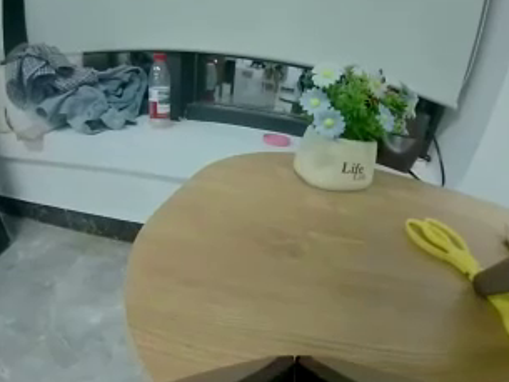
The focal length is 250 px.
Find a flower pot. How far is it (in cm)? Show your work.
Location: (329, 164)
Edge pixels: (295, 154), (374, 170)
Span in pixels = sqrt((374 - 295)**2 + (170 - 154)**2) = 81 px
Physical span ~ 12.2 cm
Depth = focal length * physical span / span in pixels = 250 * 12.2 / 81 = 37.7 cm
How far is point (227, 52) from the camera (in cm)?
64.7
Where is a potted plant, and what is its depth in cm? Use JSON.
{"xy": [351, 109], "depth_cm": 29.3}
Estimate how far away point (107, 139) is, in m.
0.63
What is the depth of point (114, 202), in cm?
73.0
